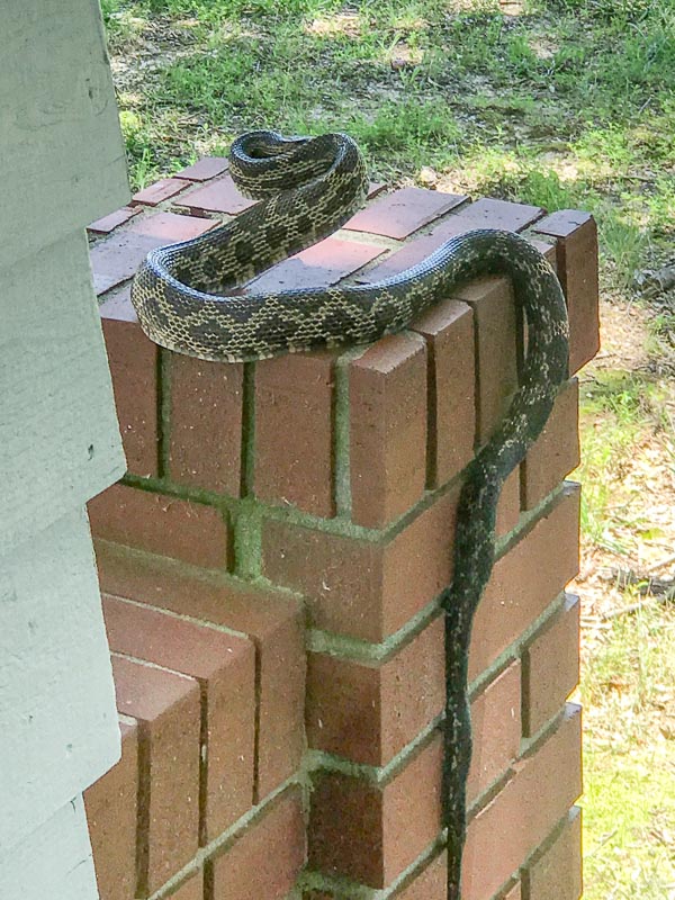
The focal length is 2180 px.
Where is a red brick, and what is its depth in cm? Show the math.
Location: (236, 617)
Endpoints: (110, 545), (304, 740)
Apparent span = √((304 - 110)² + (740 - 545)²) = 275 px
Real span ≈ 16.5 cm
Distance from the camera = focal length · real span / apparent span = 2180 · 16.5 / 275 = 130.8 cm
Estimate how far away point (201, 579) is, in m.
1.333
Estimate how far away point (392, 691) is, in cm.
131.5
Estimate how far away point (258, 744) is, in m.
1.290
